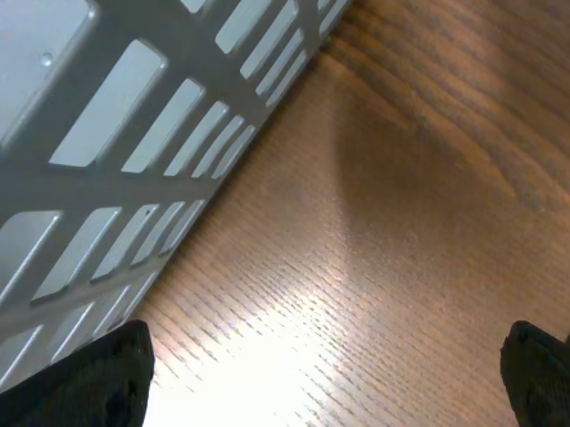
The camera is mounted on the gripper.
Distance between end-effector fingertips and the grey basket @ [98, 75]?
roughly 0.076 metres

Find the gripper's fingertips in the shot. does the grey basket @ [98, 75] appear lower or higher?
higher

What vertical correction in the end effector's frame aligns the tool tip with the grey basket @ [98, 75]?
0.057 metres up

